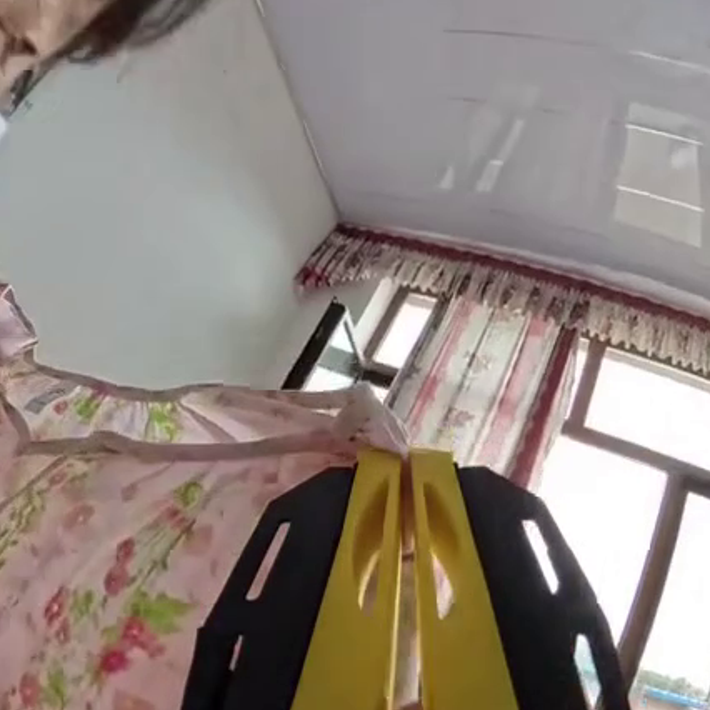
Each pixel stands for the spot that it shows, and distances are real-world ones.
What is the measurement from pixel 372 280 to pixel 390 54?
3.934 feet

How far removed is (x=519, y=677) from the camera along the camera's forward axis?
5.5 cm

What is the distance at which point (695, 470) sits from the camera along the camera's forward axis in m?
1.816

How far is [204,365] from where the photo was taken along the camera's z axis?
2126 millimetres

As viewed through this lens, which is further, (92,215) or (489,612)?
(92,215)

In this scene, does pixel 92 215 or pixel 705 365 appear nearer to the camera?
pixel 92 215

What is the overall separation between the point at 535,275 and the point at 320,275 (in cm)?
115.0

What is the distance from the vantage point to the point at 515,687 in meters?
0.053

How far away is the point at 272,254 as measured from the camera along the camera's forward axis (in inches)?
94.85

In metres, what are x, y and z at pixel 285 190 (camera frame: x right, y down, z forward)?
(-0.358, -0.855, 2.388)

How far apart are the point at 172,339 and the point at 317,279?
0.963m

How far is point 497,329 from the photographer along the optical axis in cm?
223.3

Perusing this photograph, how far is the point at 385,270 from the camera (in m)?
2.555

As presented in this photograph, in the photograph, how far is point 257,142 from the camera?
6.980 ft

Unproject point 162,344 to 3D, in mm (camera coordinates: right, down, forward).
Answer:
(-800, -68, 1886)

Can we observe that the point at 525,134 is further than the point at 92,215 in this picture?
Yes

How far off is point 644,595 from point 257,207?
8.302ft
